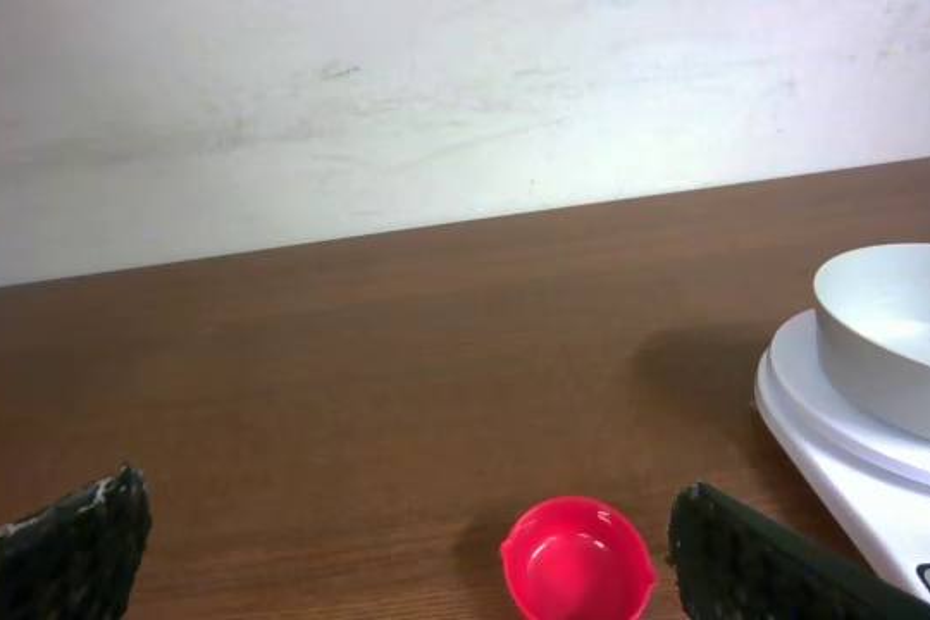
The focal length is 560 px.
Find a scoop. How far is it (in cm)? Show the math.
Position in the image: (577, 565)
Edge pixels: (503, 558), (648, 558)
Span in pixels = 648 - 503 = 145 px
True span ≈ 5.9 cm
Depth = focal length * true span / span in pixels = 560 * 5.9 / 145 = 22.8 cm
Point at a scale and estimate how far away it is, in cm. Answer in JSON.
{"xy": [887, 476], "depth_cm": 24.6}
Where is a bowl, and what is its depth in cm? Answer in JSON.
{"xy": [891, 286], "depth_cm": 29.9}
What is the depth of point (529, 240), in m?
0.559
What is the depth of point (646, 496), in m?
0.285
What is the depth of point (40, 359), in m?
0.483
